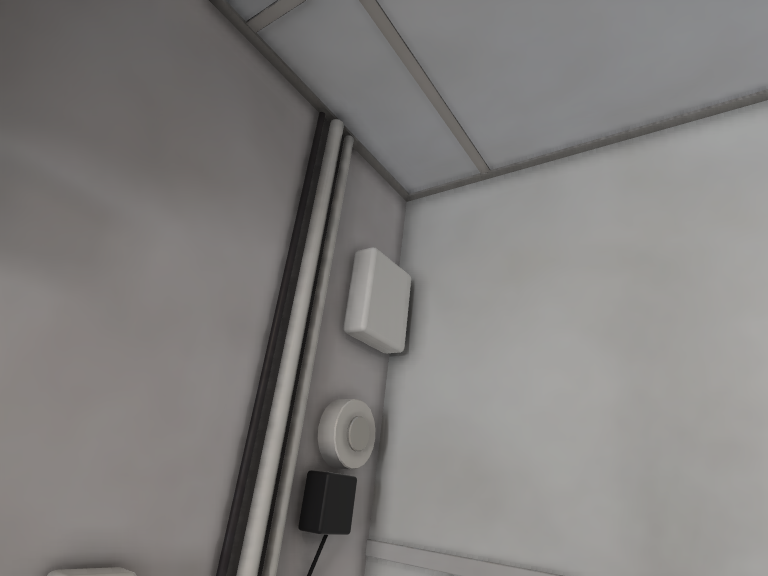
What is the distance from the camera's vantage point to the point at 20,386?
1.555ft

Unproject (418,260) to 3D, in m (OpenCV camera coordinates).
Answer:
(0.080, -0.064, 1.090)

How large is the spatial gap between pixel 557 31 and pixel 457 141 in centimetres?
28.9

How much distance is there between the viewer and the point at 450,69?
821 millimetres

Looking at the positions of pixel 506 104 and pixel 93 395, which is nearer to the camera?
pixel 93 395

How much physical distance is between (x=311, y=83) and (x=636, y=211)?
25.19 inches

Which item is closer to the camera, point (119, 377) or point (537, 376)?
point (119, 377)

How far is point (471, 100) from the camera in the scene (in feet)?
2.881

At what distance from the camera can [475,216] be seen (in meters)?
1.048

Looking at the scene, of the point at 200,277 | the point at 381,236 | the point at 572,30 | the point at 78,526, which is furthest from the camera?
the point at 381,236

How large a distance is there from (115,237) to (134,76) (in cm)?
22.4

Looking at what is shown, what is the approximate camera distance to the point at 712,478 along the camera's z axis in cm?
64.0

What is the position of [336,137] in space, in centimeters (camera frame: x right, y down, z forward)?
(-9.4, -29.6, 92.9)

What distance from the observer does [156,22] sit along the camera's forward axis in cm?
66.3

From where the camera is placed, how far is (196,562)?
1.969 ft

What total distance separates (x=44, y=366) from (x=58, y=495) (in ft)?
0.439

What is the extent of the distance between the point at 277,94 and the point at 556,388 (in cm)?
71.2

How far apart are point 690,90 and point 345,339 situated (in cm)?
74.7

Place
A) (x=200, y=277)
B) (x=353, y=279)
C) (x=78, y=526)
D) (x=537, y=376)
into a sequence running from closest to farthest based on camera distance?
(x=78, y=526) < (x=200, y=277) < (x=537, y=376) < (x=353, y=279)

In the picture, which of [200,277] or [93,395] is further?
[200,277]

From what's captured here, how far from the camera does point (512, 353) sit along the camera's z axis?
872 millimetres

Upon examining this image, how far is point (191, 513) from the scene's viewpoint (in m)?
0.604

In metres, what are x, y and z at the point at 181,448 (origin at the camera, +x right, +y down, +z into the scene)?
(-0.260, 0.206, 0.605)
